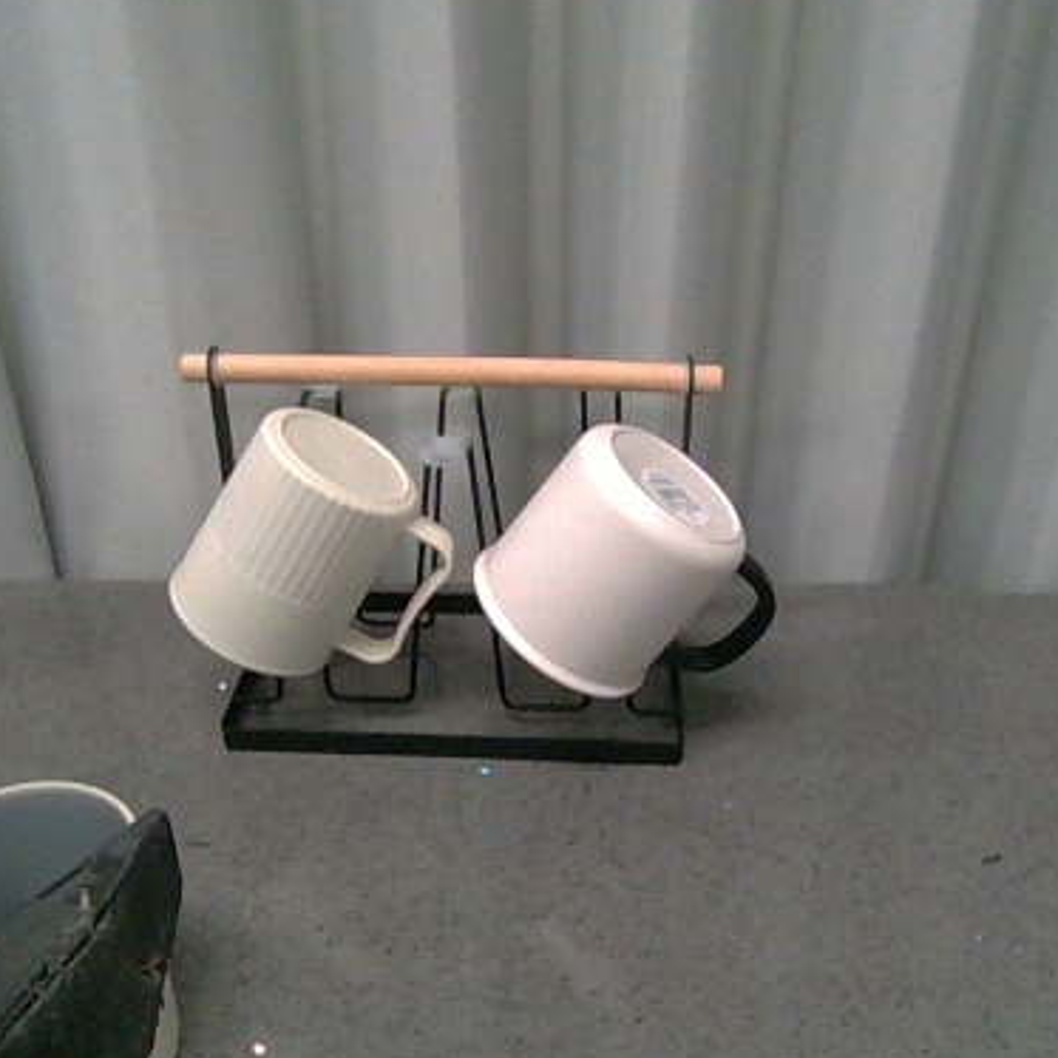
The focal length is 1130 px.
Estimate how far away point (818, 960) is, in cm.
44.5
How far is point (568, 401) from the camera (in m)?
0.593
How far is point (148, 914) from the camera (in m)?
0.091
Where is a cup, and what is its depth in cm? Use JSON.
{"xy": [310, 517], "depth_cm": 46.8}
